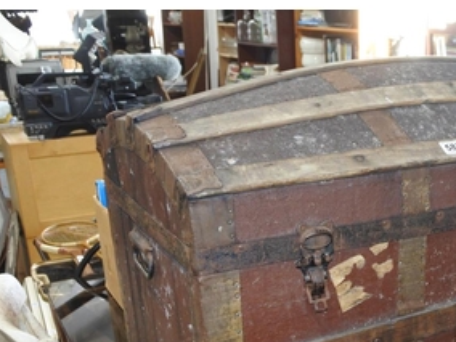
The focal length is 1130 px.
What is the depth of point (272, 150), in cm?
161.8
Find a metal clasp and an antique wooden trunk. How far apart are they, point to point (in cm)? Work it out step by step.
Metal clasp: pixel (317, 262), depth ≈ 162.9 cm
Antique wooden trunk: pixel (382, 265), depth ≈ 170.9 cm
Difference across the image ≈ 9.4 cm
Depth difference = 170.9 - 162.9 = 8.0 cm
Straight-line distance = sqrt(difference across the image^2 + depth difference^2) = sqrt(9.4^2 + 8.0^2) = 12.3 cm
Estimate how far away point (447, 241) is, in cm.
176.2
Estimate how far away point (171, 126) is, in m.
1.624
